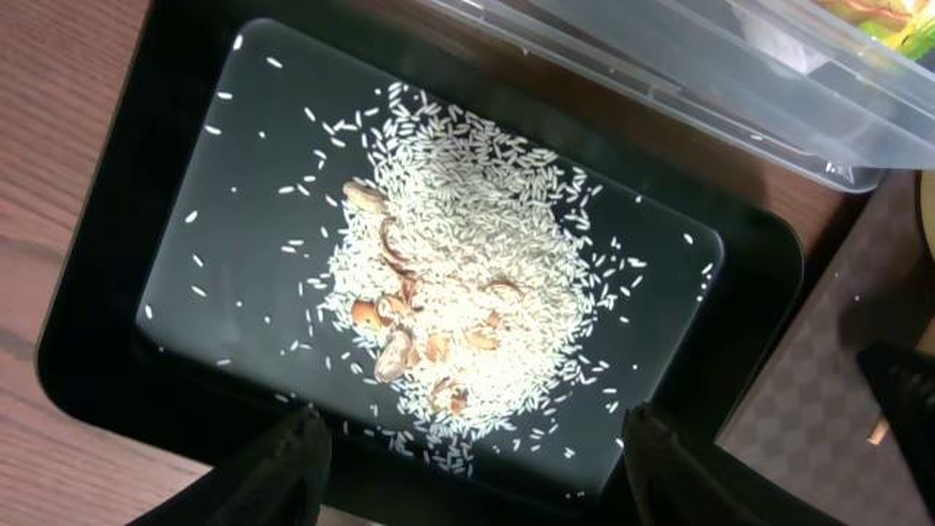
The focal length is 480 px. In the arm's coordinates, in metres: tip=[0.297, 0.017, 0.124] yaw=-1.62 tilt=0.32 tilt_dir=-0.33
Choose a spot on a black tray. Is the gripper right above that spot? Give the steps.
Black tray: pixel (121, 389)
Spot straight below the gripper: (444, 295)
Gap right in the picture ≈ -0.141 m
Gap up in the picture ≈ -0.038 m
Picture right, in the arm's axes = (cos(yaw), sin(yaw)) = (cos(-1.62), sin(-1.62)) = (-0.049, -0.999)
Picture up, in the arm's axes = (-sin(yaw), cos(yaw)) = (0.999, -0.049)
Move = gap right × picture right + gap up × picture up = -0.141 × (-0.049, -0.999) + (-0.038) × (0.999, -0.049) = (-0.031, 0.143) m
Goal = tip + move = (0.297, 0.017) + (-0.031, 0.143) = (0.266, 0.160) m
Length of the move = √((-0.031)² + 0.143²) = 0.146 m
Lined up (within 0.02 m)? 0.146 ≥ 0.02, so no
